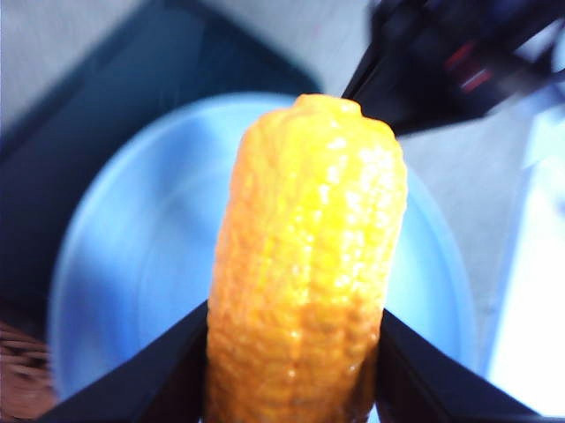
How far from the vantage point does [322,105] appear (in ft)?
0.304

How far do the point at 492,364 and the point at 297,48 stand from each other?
320 millimetres

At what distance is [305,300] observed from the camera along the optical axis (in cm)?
8.1

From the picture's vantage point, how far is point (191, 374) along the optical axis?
0.313 ft

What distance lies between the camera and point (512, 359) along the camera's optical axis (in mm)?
336

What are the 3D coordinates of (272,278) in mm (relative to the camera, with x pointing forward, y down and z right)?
(82, 14, -3)

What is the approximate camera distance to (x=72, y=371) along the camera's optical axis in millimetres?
184

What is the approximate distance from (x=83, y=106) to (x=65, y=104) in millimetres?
11

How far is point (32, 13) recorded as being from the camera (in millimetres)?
302

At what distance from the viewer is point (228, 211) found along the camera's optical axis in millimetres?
94

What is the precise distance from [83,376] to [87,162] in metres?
0.144

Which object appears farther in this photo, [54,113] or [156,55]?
[156,55]

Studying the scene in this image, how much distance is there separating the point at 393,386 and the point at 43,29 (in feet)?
1.125

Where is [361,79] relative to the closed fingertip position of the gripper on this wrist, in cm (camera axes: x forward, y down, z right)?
(6.6, -9.2, 3.3)

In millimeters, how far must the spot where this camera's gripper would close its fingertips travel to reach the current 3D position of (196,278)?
122

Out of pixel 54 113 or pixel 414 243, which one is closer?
pixel 54 113

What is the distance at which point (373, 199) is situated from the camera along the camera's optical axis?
86 millimetres

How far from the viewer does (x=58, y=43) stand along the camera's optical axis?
29.9 cm

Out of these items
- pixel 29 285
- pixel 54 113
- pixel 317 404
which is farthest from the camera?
pixel 54 113

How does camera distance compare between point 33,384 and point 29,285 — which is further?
point 29,285

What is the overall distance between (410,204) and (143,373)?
303 millimetres

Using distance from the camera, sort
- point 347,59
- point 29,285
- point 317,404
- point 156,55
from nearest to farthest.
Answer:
point 317,404
point 29,285
point 156,55
point 347,59

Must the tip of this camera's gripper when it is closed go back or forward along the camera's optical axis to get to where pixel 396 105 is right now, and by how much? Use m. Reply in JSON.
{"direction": "forward", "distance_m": 0.062}

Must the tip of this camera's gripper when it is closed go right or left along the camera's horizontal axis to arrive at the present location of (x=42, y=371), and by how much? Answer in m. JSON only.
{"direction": "left", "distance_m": 0.112}

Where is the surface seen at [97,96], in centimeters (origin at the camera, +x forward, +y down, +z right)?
(29.1, -8.4, -13.8)

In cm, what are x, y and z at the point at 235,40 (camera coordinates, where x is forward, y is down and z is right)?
(34.6, -14.8, -4.6)

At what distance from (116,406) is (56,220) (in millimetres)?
216
